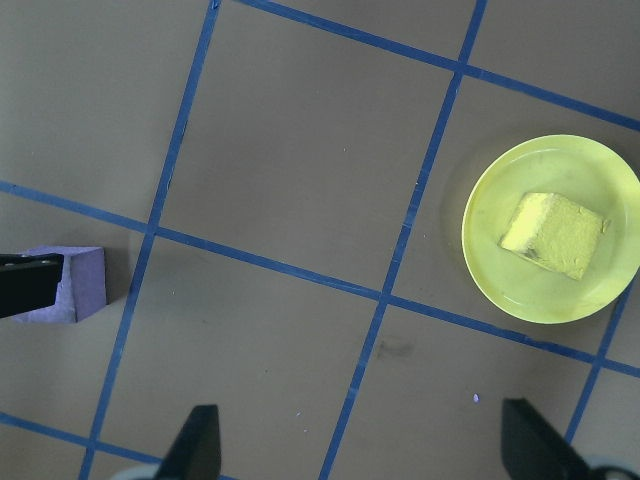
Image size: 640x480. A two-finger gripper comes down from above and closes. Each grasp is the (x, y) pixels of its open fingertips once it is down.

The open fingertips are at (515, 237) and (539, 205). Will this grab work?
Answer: No

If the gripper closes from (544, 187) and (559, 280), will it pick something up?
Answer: Yes

